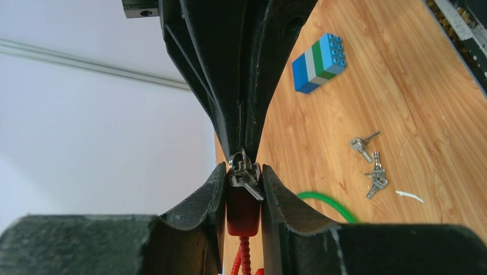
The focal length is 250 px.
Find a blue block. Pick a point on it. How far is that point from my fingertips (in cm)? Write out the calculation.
Where the fingertips would meet: pixel (245, 169), depth ~ 14.9 cm
Blue block: pixel (330, 41), depth ~ 41.3 cm
Forward = object depth - fingertip depth = 41.3 - 14.9 = 26.4 cm
Right of the fingertips ~ 13.9 cm
Down from the fingertips ~ -18.2 cm
Total distance = sqrt(forward**2 + right**2 + down**2) = sqrt(26.4**2 + 13.9**2 + (-18.2)**2) = 34.9 cm
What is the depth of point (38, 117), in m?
0.69
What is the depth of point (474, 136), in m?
0.25
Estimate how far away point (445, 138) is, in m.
0.28
